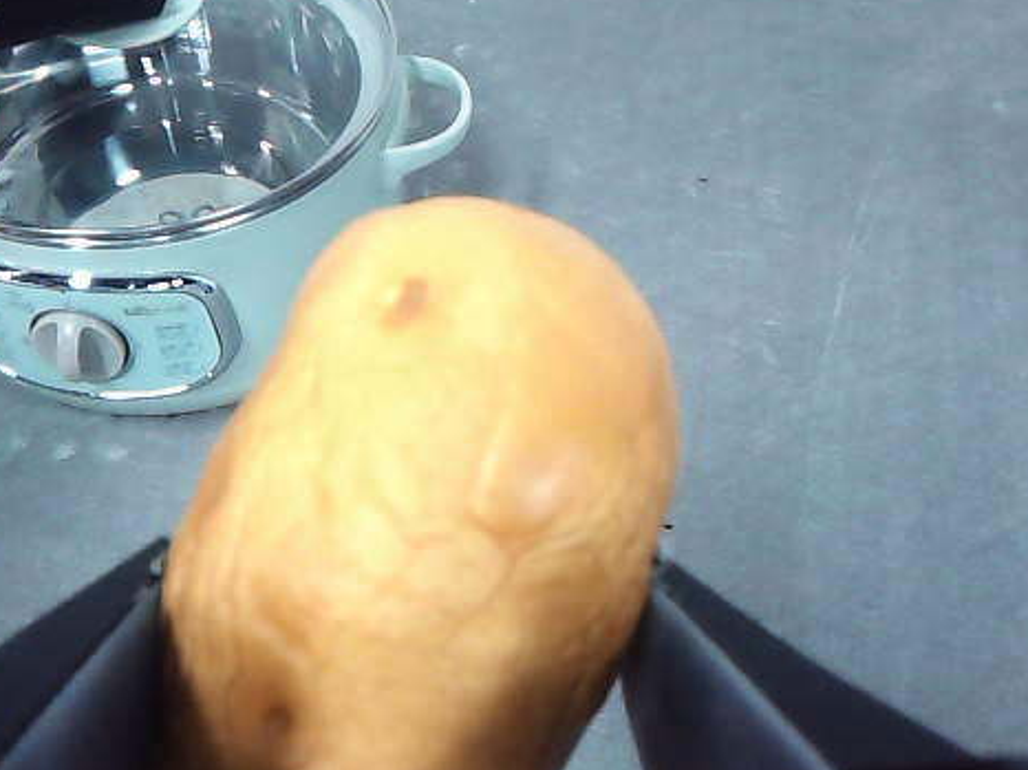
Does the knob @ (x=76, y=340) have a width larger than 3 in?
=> no
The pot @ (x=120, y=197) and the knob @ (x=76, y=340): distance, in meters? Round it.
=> Roughly 0.18 m in a straight line.
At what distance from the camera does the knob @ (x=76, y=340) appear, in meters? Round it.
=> Estimated at 0.41 m.
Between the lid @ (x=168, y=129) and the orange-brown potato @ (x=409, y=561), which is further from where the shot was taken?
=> It's the lid.
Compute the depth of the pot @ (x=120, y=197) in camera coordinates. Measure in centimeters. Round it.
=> Maybe 56 cm.
